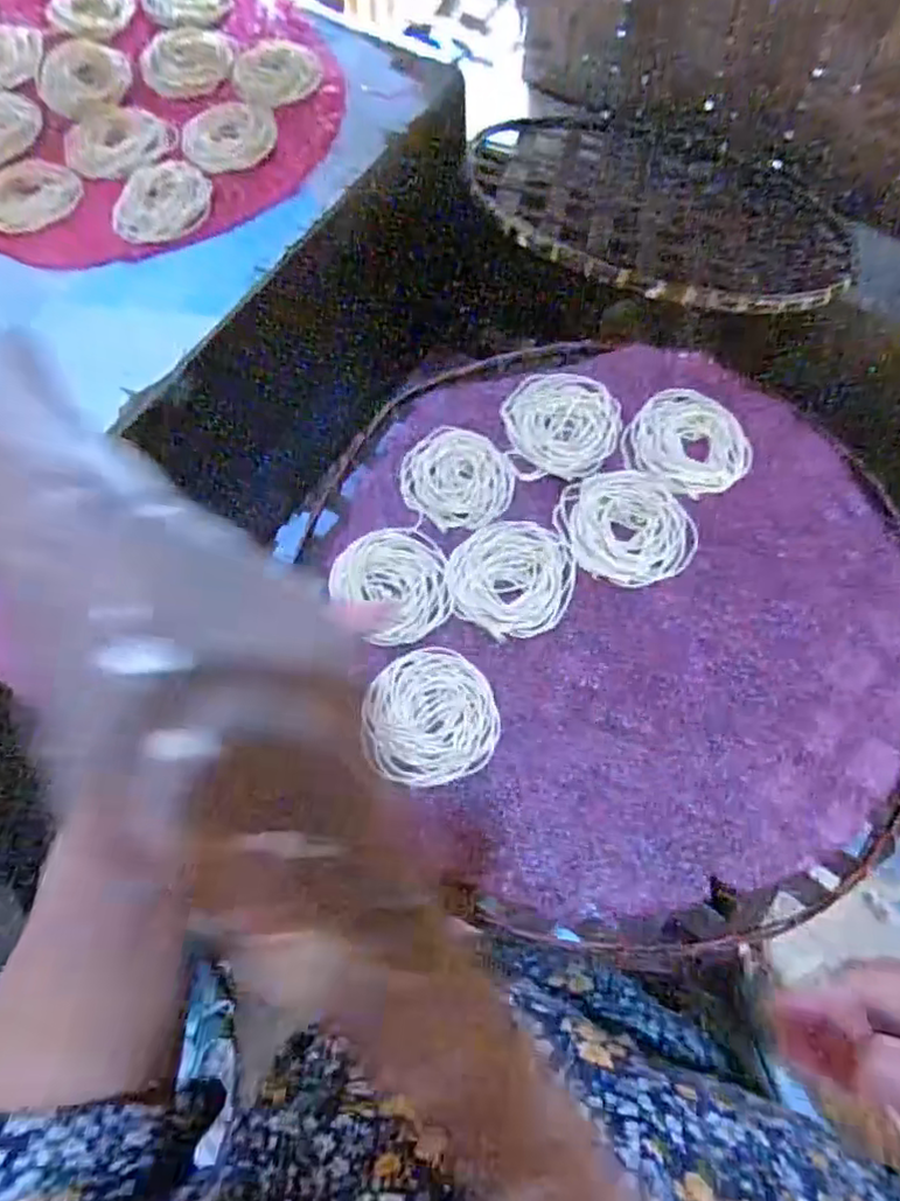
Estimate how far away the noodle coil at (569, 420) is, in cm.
46.2
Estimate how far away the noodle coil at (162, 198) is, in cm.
50.9
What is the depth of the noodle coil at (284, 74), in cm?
55.2
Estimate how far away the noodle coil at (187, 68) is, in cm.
55.8
